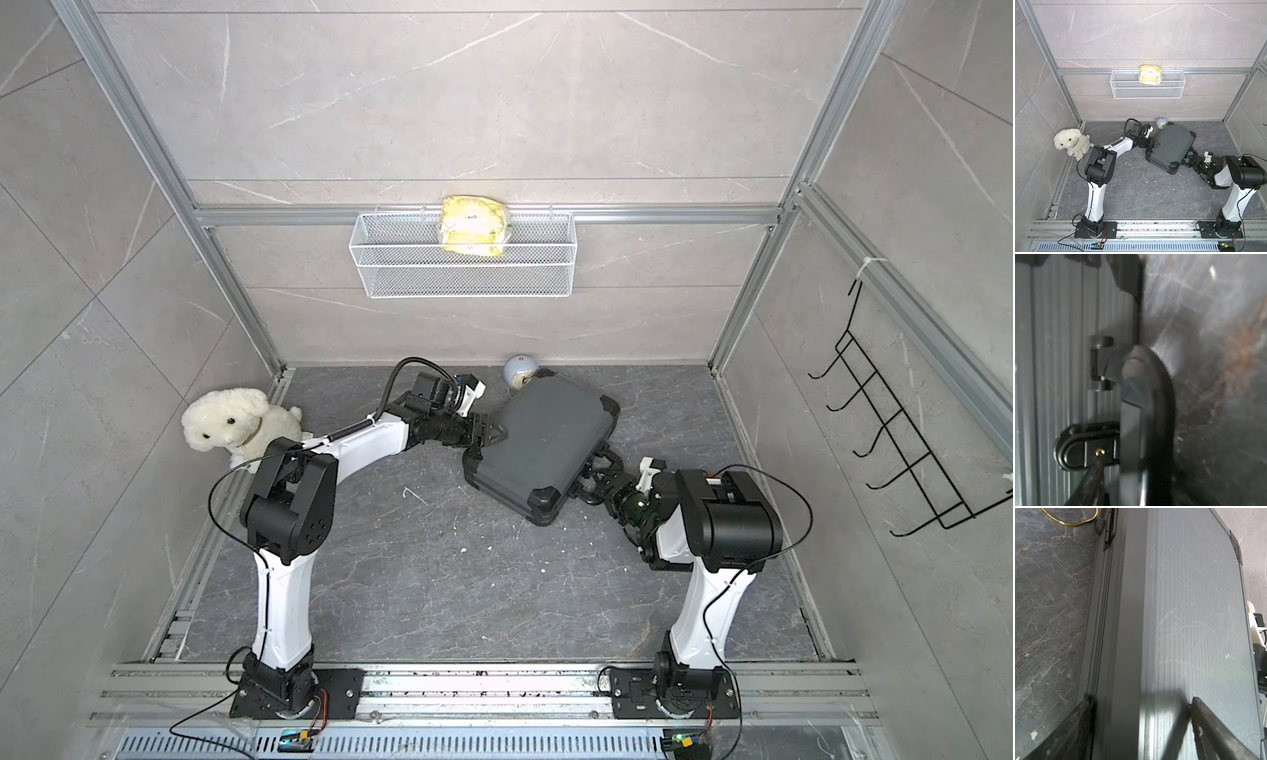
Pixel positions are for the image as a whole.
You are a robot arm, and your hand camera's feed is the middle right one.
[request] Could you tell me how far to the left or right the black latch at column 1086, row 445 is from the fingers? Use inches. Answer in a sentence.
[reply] Measured left/right from the fingertips, the black latch at column 1086, row 445 sits 1.3 in to the left.
